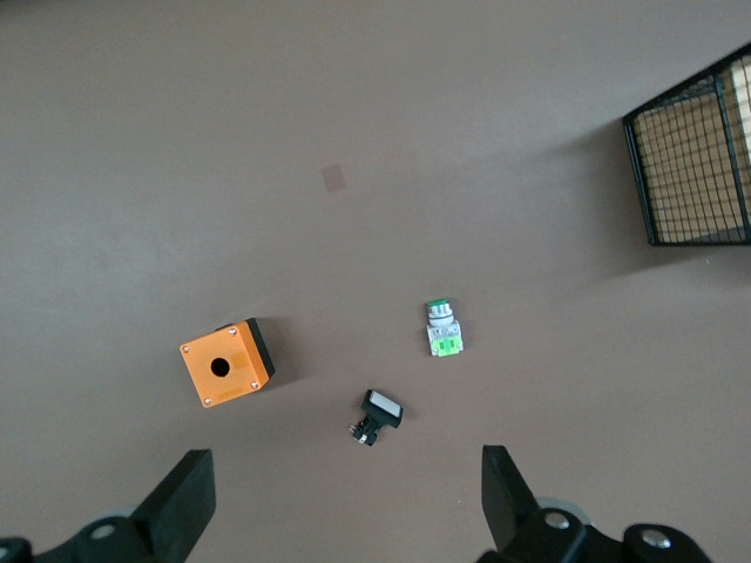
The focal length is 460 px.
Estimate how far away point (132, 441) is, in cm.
58.0
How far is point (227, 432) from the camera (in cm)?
57.4
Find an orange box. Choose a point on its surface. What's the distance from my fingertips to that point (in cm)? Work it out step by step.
Where the fingertips would meet: at (350, 458), depth ≈ 16.4 cm
Orange box: at (228, 363), depth ≈ 50.1 cm
Forward = object depth - fingertip depth = 50.1 - 16.4 = 33.7 cm
Right of the fingertips ≈ -15.6 cm
Down from the fingertips ≈ 2.2 cm
Straight-line distance = sqrt(forward^2 + right^2 + down^2) = sqrt(33.7^2 + (-15.6)^2 + 2.2^2) = 37.2 cm
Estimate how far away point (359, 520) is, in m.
0.580
